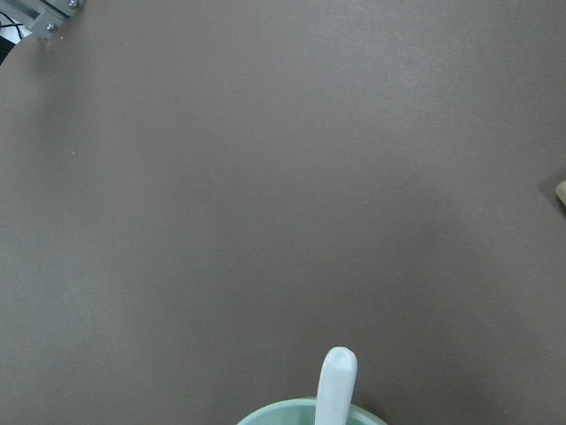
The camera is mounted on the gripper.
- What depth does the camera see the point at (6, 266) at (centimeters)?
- 39.7cm.
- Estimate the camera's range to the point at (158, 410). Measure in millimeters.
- 312mm.
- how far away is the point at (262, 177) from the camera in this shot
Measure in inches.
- 12.1in.
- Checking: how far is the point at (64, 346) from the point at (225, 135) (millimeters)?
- 232mm.
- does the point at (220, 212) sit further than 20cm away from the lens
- Yes.
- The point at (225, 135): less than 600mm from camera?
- Yes.
